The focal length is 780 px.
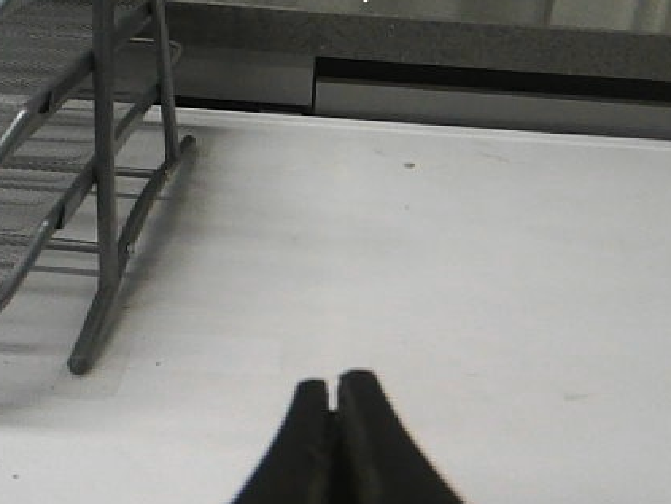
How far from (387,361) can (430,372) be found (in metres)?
0.022

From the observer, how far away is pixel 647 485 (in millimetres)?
345

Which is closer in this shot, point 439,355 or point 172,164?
point 439,355

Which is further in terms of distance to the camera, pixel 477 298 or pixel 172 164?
pixel 172 164

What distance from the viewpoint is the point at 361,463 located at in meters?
0.088

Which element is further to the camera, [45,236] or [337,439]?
[45,236]

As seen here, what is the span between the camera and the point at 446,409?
0.378 m

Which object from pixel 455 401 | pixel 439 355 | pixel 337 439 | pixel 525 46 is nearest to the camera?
pixel 337 439

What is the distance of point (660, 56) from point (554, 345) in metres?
0.333

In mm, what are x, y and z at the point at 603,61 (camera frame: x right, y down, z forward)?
(220, -157, 643)

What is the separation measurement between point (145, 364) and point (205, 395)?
0.125 ft

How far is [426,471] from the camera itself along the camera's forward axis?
8.7cm

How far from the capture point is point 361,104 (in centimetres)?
68.2

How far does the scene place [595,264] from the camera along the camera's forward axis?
0.503 meters

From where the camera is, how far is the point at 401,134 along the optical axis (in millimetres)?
663

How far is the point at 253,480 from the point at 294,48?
0.598 metres

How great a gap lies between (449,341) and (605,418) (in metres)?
0.086

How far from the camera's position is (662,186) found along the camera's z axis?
609 millimetres

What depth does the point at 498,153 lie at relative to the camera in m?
0.641

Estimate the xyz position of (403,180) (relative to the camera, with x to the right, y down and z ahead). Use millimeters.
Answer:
(51, -54, 587)

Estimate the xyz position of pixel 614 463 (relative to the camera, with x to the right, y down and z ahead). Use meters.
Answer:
(0.124, 0.094, 0.355)

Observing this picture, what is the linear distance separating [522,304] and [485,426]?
0.109 meters

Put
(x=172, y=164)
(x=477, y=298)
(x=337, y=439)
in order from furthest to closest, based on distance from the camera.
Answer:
(x=172, y=164) > (x=477, y=298) > (x=337, y=439)
